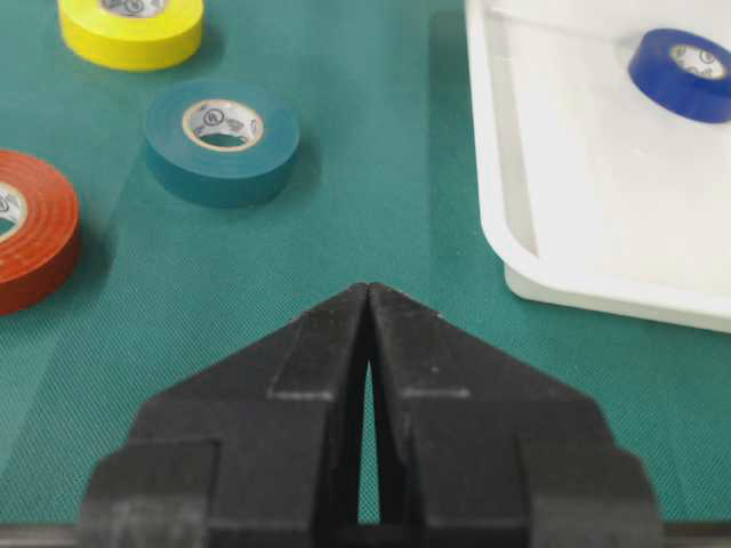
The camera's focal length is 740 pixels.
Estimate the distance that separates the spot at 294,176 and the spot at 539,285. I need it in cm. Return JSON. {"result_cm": 12.5}
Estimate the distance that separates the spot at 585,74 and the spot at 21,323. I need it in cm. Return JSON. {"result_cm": 36.0}
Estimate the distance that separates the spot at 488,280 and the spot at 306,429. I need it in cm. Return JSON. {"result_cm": 26.6}
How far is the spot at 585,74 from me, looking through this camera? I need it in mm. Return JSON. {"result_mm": 466}
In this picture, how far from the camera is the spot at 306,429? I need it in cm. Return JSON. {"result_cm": 7.7}
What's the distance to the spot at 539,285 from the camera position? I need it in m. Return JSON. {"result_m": 0.314}
